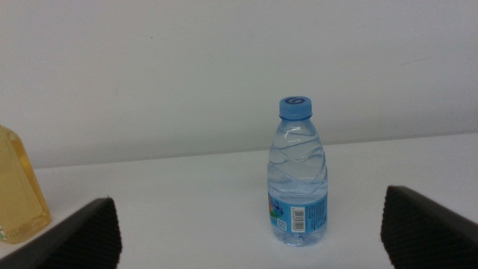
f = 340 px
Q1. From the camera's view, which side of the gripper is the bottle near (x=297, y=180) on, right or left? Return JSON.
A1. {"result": "right"}

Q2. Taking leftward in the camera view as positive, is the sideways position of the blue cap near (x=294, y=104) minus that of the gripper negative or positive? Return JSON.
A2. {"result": "negative"}

